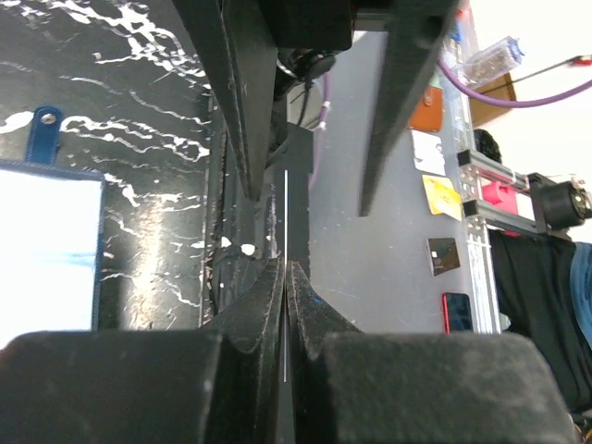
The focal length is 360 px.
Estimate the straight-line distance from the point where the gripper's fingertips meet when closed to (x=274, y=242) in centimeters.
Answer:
28.2

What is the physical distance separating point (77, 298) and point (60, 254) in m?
0.038

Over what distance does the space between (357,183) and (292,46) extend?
379 mm

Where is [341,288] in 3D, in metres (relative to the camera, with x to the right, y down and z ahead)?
(0.069, 0.083, 0.479)

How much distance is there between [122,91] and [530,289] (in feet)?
3.109

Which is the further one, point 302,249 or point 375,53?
point 375,53

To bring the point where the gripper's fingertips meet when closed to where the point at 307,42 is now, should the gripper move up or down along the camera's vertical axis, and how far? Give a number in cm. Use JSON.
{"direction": "up", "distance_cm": 10.5}

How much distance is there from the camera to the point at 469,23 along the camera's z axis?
2414 mm

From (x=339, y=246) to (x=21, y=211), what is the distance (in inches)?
13.84

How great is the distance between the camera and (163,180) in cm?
37.1

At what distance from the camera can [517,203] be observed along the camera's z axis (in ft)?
2.789

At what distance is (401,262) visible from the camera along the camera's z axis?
1.849ft

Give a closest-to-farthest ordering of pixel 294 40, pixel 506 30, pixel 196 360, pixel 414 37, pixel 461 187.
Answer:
pixel 196 360, pixel 414 37, pixel 294 40, pixel 461 187, pixel 506 30

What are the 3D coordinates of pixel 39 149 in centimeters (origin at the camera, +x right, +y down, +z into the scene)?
(-21.5, -6.5, 30.8)

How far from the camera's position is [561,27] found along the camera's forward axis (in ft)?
6.661

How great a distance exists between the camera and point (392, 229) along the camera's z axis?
567 millimetres

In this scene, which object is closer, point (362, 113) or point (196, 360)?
point (196, 360)

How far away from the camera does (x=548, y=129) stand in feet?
6.709

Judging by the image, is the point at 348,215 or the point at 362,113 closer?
the point at 348,215

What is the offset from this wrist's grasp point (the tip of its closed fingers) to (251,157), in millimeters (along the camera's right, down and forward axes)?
(-15, -48, 14)

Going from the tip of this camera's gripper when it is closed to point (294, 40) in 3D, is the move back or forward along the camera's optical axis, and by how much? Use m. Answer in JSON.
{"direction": "forward", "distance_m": 0.023}

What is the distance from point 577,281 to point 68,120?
103.0 cm

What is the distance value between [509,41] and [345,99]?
319 millimetres

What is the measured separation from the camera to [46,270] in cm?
28.9

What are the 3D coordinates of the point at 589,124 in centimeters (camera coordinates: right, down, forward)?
(160.1, -53.6, 190.7)

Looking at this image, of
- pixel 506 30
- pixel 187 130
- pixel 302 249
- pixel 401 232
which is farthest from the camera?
pixel 506 30

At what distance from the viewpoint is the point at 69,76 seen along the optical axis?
340mm
